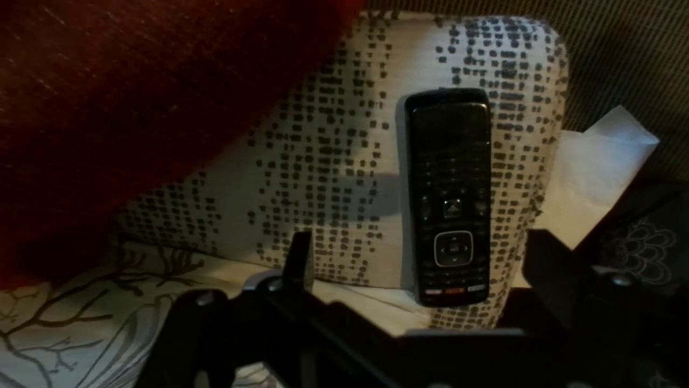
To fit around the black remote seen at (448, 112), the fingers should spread 5.2 cm.
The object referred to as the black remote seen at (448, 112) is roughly 15.3 cm long.
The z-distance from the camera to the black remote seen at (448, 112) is 24.6 cm.
